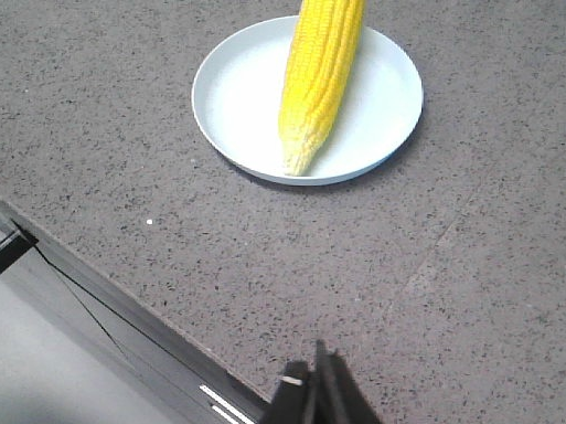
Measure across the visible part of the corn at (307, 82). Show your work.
Real size ~ 4.6 cm
Edge pixels: (285, 77), (343, 91)
Size in pixels = sqrt((343 - 285)**2 + (91 - 77)**2) = 60 px
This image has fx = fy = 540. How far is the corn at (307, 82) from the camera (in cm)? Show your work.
Distance = focal length * real size / size in pixels = 540 * 4.6 / 60 = 41.4 cm
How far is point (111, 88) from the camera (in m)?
0.47
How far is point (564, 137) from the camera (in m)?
0.44
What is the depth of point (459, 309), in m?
0.36
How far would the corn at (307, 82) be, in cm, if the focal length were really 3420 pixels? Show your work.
Distance = focal length * real size / size in pixels = 3420 * 4.6 / 60 = 262.2 cm
